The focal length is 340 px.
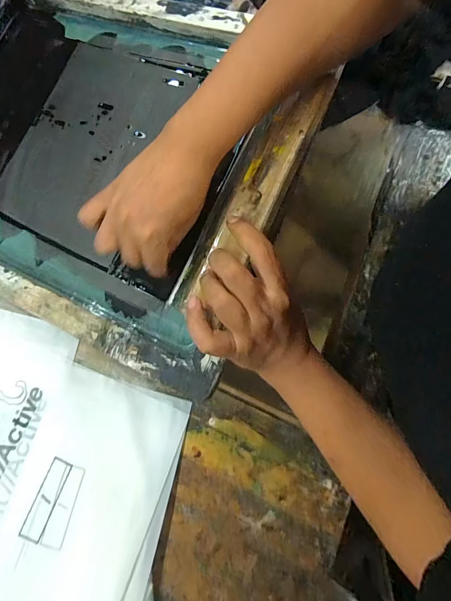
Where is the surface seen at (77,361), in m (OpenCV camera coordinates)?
(-0.187, 0.065, 0.445)

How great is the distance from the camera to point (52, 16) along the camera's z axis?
390mm

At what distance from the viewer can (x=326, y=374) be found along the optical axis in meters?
0.345

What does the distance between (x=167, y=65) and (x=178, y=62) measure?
0.015 metres

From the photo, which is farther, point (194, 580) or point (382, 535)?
point (194, 580)

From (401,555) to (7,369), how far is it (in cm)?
44.2

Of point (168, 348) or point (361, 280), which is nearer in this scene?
point (168, 348)

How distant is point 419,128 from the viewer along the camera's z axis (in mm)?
430

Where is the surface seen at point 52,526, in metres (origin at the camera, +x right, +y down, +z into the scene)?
(-0.190, 0.228, 0.427)

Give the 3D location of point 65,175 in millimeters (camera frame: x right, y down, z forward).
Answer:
(-204, -164, 393)

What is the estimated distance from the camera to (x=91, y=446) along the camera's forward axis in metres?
0.438

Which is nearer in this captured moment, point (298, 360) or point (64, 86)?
point (298, 360)

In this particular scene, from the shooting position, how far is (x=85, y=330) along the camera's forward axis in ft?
1.145

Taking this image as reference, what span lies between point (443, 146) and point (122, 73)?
17.19 inches

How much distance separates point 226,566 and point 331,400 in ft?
0.750

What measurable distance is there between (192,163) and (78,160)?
0.204 metres

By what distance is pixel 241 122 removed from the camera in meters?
0.265

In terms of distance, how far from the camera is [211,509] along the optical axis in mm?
447

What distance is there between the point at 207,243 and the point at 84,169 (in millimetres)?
199

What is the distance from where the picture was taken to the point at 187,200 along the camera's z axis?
0.282 m

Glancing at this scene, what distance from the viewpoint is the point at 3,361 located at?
17.49 inches
